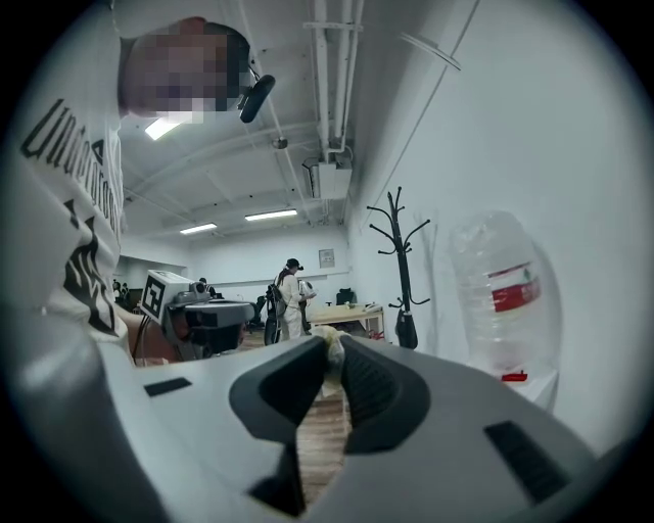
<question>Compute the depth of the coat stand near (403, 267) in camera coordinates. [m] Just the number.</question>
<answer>0.87</answer>
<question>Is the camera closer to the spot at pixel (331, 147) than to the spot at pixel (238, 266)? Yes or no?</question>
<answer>Yes.</answer>
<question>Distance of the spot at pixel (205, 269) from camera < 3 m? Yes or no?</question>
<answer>No.</answer>
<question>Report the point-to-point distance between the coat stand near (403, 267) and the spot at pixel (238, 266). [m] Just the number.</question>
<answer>4.91</answer>
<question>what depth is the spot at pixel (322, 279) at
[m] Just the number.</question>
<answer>4.65</answer>
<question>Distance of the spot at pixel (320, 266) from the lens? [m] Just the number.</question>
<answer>4.65</answer>
